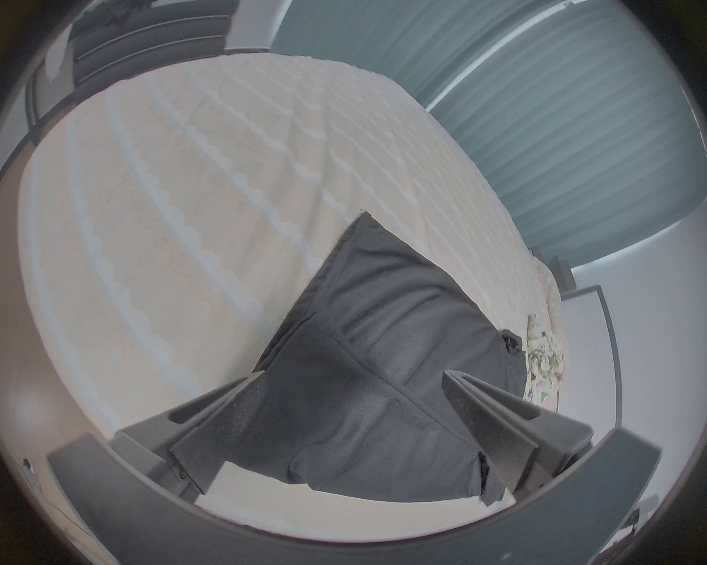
> Estimate depth: point (265, 341). Tell me briefly.
Roughly 14.5 centimetres from the viewpoint.
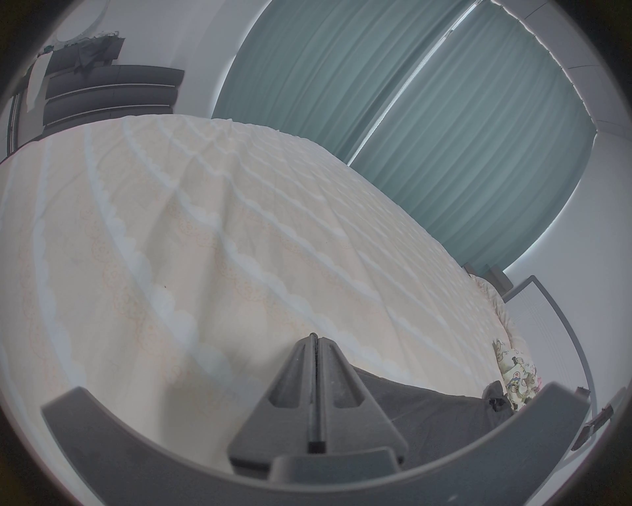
> Estimate depth: point (418, 155). Tell me briefly.
Roughly 106.3 centimetres from the viewpoint.
